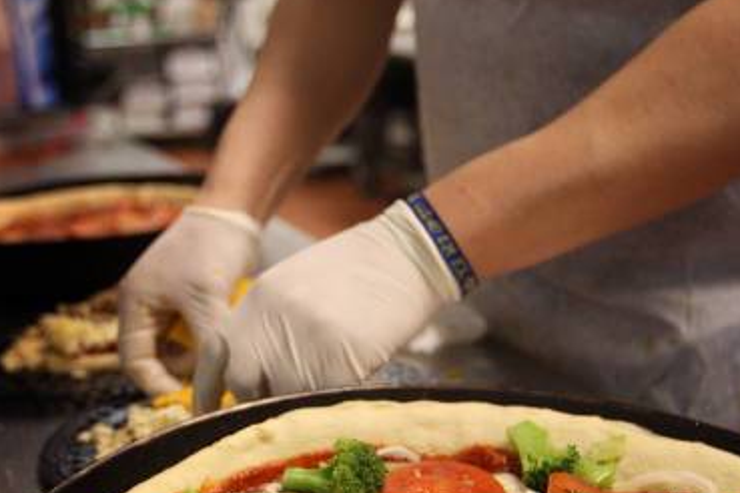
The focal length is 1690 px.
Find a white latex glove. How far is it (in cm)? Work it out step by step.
Position in the image: (329, 313)
Opposite edges: (195, 391), (436, 249)
Span in the image = √((436 - 195)² + (391 - 249)²) = 280 px
Physical span ≈ 14.9 cm
Depth = focal length × physical span / span in the image = 1690 × 14.9 / 280 = 89.9 cm
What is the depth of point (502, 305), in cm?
112.9
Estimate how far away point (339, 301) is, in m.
0.88
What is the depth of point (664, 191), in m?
0.89
